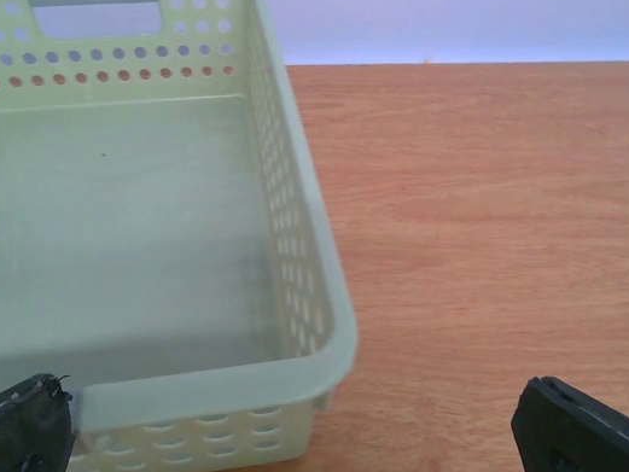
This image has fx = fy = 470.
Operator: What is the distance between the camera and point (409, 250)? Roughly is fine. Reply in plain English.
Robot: The camera sees point (409, 250) at a depth of 26 centimetres.
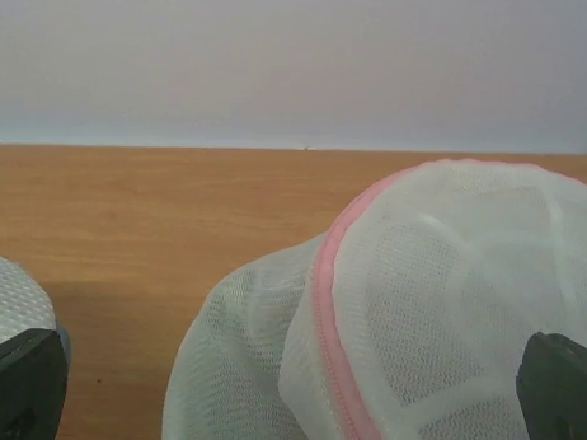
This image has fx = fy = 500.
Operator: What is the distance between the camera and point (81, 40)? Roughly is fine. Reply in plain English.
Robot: The camera sees point (81, 40) at a depth of 45 centimetres.
